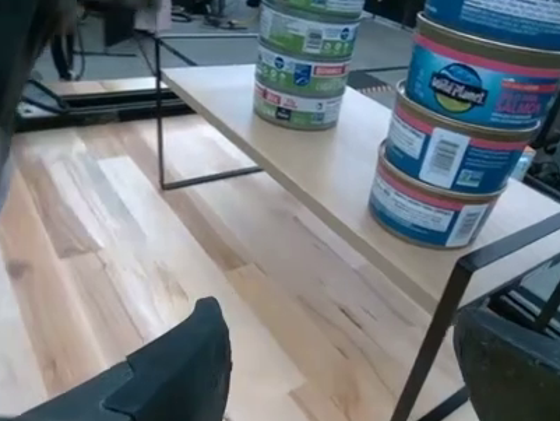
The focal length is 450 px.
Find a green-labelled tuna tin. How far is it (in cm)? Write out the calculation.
Location: (302, 32)
Opposite edges: (260, 23), (353, 43)
Size in pixels = √((353 − 260)² + (43 − 23)²) = 95 px
Real size ≈ 7.9 cm
Distance from the camera = focal length × real size ÷ size in pixels = 450 × 7.9 ÷ 95 = 37.4 cm
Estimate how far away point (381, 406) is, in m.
0.367
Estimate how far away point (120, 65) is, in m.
3.136
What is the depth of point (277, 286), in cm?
46.1
